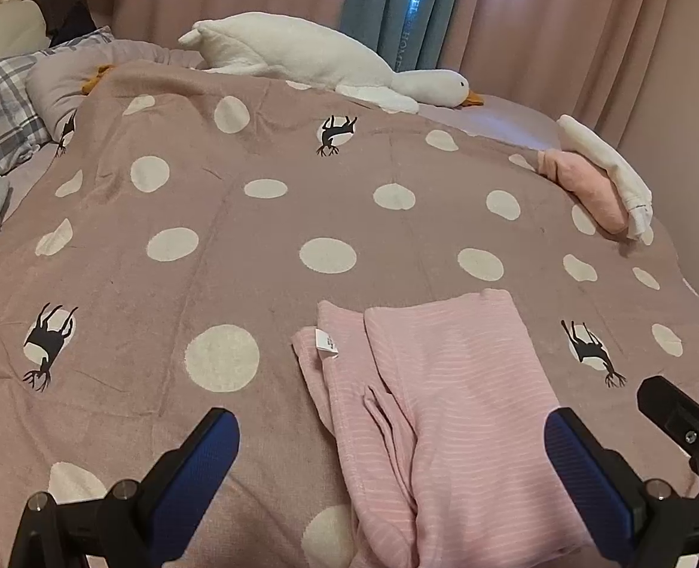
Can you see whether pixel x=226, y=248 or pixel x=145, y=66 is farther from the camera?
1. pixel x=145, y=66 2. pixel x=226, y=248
1.
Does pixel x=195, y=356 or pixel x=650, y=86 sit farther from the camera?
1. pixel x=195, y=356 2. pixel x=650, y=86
2.
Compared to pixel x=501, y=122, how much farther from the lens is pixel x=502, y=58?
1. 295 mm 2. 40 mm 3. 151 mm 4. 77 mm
3.
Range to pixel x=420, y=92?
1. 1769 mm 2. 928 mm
2.
